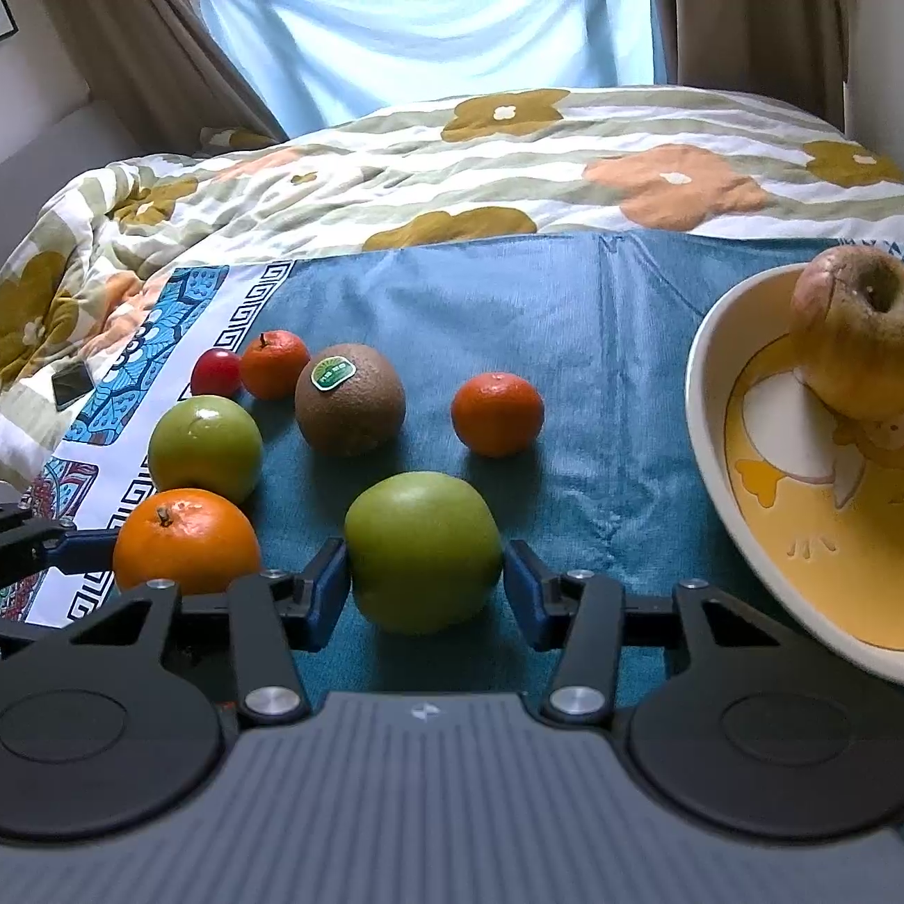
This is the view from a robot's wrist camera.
1. I'm about to grab the small orange at (494, 409). How wide is it in centimetres?
~3.7 centimetres
2. How far does the camera sit from the small orange at (494, 409) in centimetres?
~20.1 centimetres
3. Tell me how far it is between the white bowl at (749, 315) and the small orange at (494, 409). Give it in centimetres.
~12.7 centimetres
4. I'm trying to figure out if the white bowl or the green apple at (421, 532) is closer to the camera. Which?
The green apple
